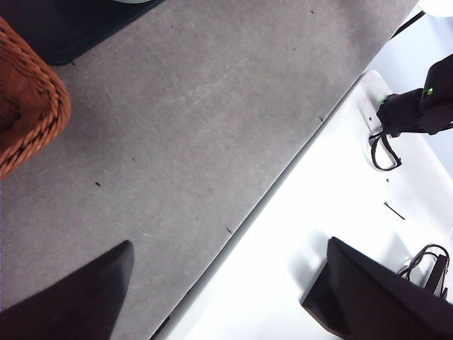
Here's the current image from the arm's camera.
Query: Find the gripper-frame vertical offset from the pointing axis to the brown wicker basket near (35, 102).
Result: up by 3.1 cm
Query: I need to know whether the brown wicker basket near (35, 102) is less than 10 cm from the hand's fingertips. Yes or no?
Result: no
